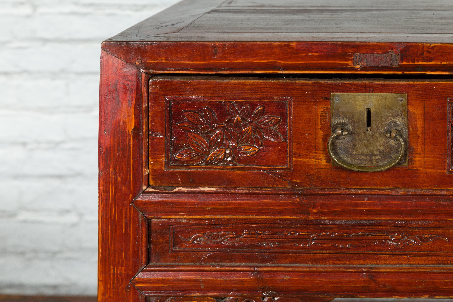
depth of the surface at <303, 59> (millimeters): 500
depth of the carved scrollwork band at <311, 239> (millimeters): 533
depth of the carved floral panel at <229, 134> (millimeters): 523
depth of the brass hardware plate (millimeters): 509
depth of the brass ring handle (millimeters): 509
